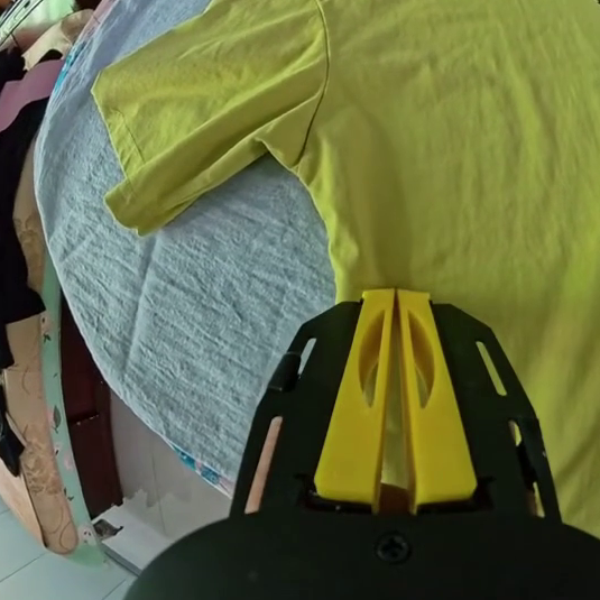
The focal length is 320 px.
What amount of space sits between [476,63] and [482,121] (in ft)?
0.165

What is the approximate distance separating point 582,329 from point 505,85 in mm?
168

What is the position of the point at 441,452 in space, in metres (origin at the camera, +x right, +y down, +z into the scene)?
(0.030, 0.035, 0.061)

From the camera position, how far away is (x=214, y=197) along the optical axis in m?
0.223

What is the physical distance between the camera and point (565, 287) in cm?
13.7

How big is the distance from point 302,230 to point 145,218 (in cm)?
12.2

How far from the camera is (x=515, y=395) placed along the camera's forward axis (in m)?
0.068

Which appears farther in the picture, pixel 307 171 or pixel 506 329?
pixel 307 171

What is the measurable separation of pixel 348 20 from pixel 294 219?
0.532 feet

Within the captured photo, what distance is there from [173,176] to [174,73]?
10.6 centimetres

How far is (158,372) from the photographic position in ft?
0.787

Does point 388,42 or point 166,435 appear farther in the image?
point 166,435

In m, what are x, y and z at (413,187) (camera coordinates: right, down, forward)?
(0.064, -0.067, 0.172)

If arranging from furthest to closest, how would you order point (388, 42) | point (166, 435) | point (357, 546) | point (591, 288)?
1. point (166, 435)
2. point (388, 42)
3. point (591, 288)
4. point (357, 546)

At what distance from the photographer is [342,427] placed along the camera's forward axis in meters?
0.072

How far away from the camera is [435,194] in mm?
167

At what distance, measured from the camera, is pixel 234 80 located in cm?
21.3

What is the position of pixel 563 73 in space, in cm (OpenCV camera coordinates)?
(16.9, -16.4, 13.1)

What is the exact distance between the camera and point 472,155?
159 millimetres

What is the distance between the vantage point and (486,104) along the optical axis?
0.154 metres

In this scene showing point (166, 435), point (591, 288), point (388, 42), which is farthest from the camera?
point (166, 435)

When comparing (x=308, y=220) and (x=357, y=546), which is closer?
(x=357, y=546)

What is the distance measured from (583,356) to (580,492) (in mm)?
99
